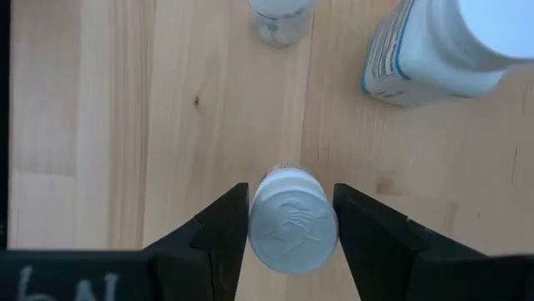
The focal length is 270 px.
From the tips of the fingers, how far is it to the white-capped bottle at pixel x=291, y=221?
About 18 millimeters.
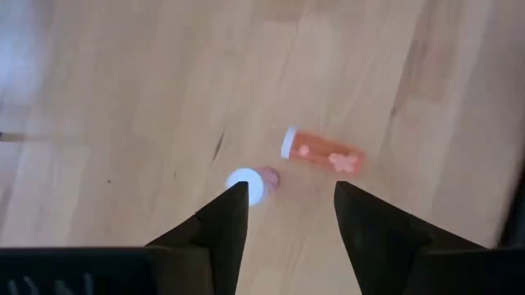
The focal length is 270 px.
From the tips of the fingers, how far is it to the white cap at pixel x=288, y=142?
About 152 millimeters.
